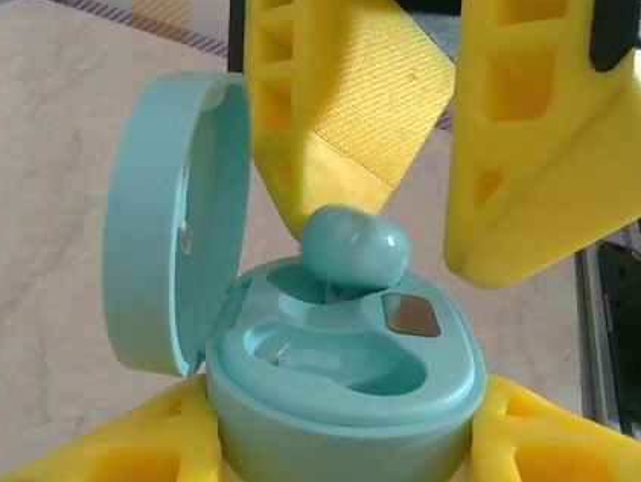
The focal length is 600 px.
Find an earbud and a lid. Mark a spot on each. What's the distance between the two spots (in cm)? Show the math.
Earbud: at (353, 250), depth ≈ 9.8 cm
Lid: at (180, 176), depth ≈ 6.3 cm
Difference in the image plane ≈ 2.2 cm
Depth difference = 9.8 - 6.3 = 3.5 cm
Distance = √(difference in the image plane² + depth difference²) = √(2.2² + 3.5²) = 4.1 cm
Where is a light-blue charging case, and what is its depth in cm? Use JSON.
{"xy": [346, 392], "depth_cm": 7.1}
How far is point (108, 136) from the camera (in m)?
0.541
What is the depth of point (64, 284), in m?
0.391
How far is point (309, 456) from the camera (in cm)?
6.8
